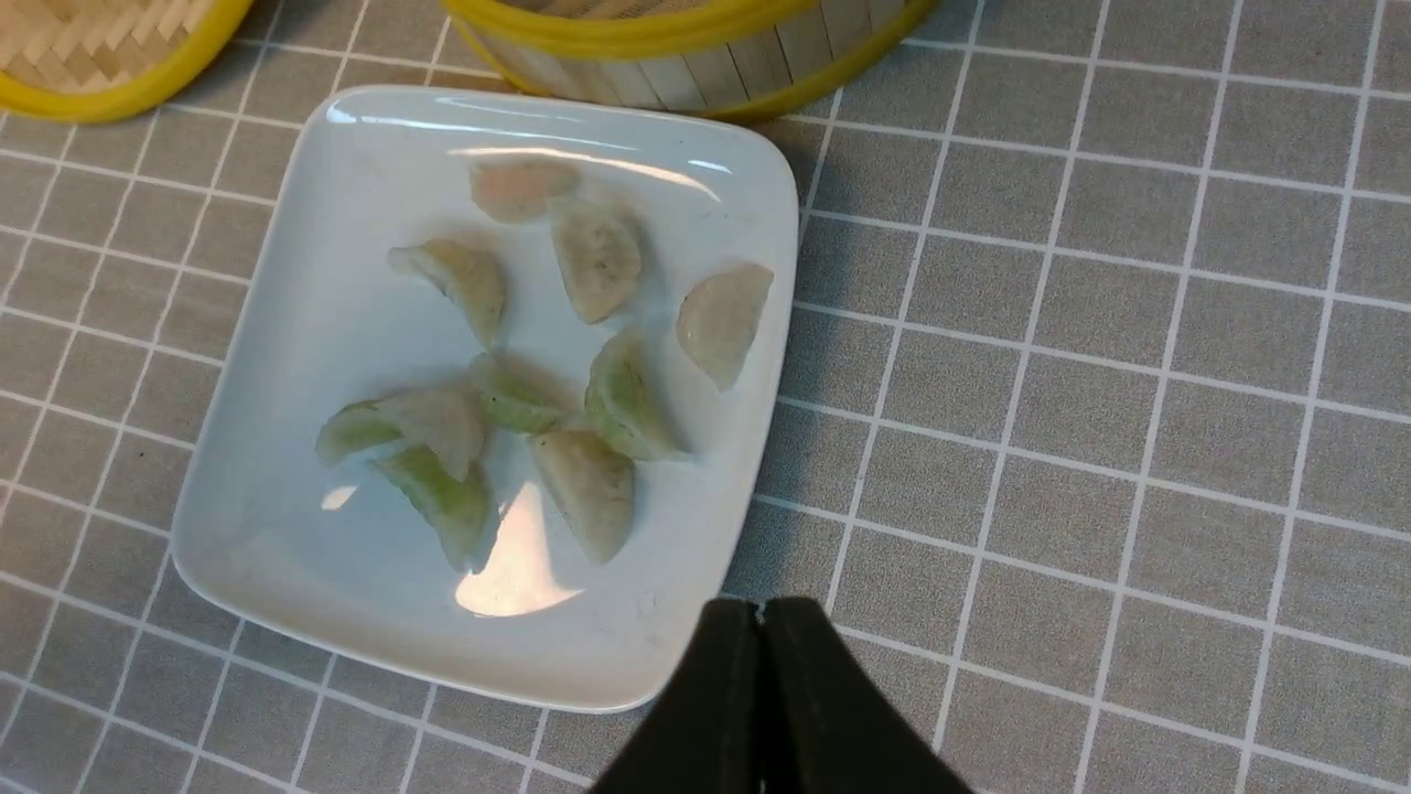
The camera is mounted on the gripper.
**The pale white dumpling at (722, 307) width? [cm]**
3 centimetres

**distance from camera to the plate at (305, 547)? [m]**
0.41 metres

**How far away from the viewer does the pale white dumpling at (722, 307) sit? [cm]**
37 centimetres

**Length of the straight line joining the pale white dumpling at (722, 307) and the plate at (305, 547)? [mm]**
198 millimetres

